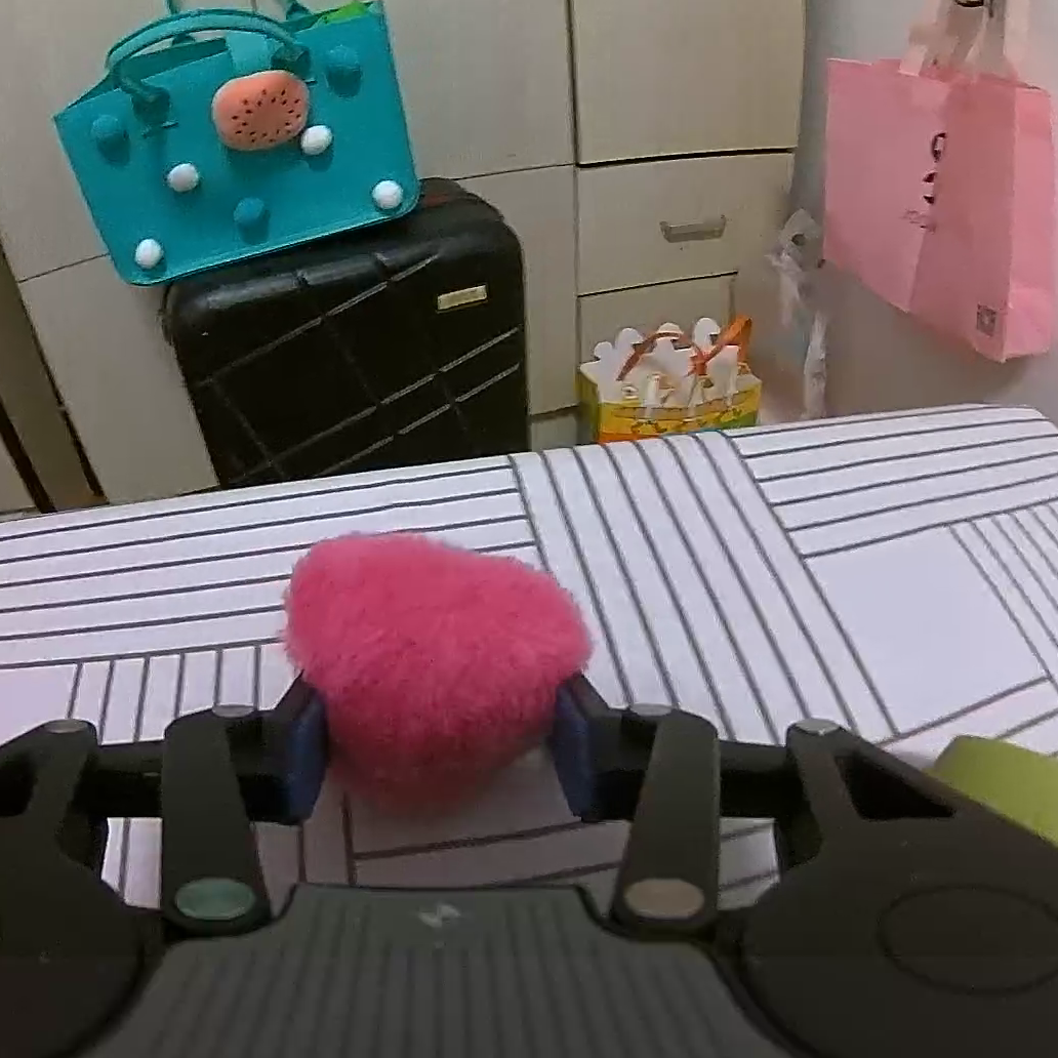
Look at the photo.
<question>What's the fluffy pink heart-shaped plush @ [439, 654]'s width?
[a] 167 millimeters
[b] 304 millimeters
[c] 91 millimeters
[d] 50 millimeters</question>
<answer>[d] 50 millimeters</answer>
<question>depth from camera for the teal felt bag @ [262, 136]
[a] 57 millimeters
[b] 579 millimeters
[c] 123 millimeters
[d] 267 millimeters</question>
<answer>[b] 579 millimeters</answer>
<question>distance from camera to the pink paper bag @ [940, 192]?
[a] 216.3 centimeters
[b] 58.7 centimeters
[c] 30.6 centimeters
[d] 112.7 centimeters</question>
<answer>[b] 58.7 centimeters</answer>
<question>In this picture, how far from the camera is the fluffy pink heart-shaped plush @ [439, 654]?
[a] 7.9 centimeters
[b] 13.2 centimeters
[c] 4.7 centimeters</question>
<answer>[b] 13.2 centimeters</answer>
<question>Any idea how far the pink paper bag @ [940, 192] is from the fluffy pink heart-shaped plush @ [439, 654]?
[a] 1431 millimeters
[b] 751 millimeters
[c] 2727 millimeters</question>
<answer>[b] 751 millimeters</answer>
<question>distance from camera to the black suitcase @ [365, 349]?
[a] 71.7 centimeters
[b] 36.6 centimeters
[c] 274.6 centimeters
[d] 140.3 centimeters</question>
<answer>[a] 71.7 centimeters</answer>
